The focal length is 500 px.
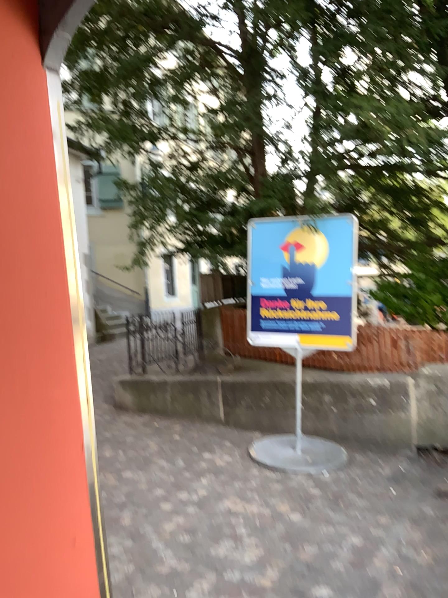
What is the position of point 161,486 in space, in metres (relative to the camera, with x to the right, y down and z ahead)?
(-0.53, 1.56, 4.14)

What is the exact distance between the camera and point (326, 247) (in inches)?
184

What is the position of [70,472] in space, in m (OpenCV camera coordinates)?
(-0.29, 0.32, 0.93)

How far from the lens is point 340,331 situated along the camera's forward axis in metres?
4.70

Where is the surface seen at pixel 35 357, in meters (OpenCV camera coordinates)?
(-0.33, 0.11, 0.88)

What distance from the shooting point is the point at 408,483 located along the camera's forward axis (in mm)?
4137

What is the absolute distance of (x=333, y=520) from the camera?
3.45m

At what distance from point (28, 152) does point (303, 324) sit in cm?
406

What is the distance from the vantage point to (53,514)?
89 centimetres

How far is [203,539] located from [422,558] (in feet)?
4.33

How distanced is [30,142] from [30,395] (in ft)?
1.46

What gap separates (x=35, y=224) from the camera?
0.89 m

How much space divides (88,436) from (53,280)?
306 millimetres

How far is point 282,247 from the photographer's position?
481 centimetres

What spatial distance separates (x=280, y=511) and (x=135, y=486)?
4.12ft

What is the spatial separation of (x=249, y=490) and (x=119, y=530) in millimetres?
1122

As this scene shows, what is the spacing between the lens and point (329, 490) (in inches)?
159

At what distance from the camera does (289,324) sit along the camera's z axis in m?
4.82
